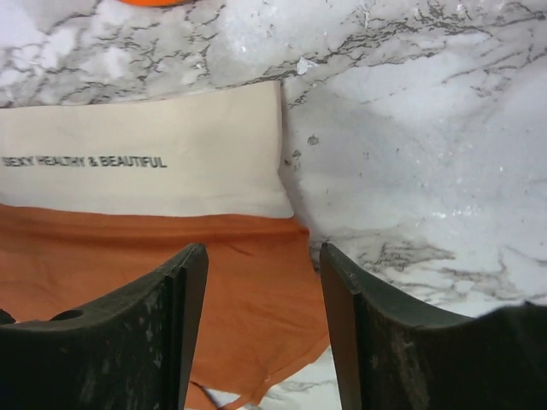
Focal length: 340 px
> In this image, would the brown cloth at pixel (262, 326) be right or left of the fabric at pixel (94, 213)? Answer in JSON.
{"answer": "right"}
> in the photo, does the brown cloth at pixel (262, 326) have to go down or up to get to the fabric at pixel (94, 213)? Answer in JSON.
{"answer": "up"}
